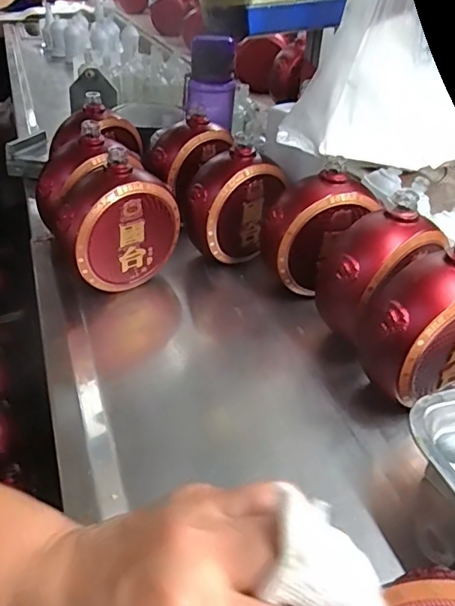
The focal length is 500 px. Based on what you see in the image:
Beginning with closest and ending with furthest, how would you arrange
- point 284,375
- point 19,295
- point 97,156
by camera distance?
point 284,375 → point 97,156 → point 19,295

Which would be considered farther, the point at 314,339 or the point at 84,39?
the point at 84,39

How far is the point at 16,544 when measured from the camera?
208mm

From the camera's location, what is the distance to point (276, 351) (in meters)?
0.523

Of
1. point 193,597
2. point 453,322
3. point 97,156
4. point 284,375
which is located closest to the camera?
point 193,597

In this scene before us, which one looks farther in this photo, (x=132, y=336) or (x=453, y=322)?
(x=132, y=336)

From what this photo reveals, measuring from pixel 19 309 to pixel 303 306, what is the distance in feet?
2.656

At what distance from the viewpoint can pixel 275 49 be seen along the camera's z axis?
1011 mm

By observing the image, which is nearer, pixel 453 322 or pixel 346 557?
pixel 346 557

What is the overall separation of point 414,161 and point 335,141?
0.086m

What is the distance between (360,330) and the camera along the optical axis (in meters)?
0.474

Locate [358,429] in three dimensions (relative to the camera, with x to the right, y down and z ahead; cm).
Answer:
(11.1, 10.6, 44.6)

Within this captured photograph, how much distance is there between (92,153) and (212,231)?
0.550ft

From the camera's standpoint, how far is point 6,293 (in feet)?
3.741

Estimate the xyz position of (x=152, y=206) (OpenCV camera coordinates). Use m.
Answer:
(-0.081, -0.105, 0.531)

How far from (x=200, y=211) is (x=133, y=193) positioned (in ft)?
0.464

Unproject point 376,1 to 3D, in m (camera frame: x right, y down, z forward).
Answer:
(0.137, -0.277, 0.447)

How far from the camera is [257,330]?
0.551 metres

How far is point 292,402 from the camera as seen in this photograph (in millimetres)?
473

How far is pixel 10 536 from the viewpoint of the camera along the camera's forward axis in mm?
211

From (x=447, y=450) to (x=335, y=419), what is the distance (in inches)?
4.13

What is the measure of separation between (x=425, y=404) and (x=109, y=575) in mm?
266

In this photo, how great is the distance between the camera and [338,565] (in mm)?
182
